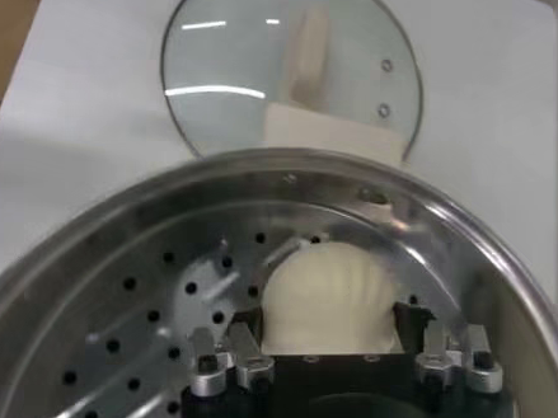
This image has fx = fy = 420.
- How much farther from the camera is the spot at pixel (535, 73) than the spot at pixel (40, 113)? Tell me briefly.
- 10.2 cm.
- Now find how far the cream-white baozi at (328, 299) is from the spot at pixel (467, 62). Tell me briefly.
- Approximately 41.1 cm.
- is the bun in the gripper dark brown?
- No, it's cream-white.
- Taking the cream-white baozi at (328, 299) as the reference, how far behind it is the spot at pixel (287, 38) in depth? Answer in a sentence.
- It's 24.5 cm deeper.
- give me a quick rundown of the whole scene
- A gripper is holding a cream-white bun over a perforated metal steamer. Behind the steamer, a round glass lid with a beige handle lies on a white table.
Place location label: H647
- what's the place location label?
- H647
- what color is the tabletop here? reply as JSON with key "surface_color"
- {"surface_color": "white"}
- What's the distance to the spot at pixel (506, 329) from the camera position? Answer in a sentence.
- I'd estimate 23.2 cm.
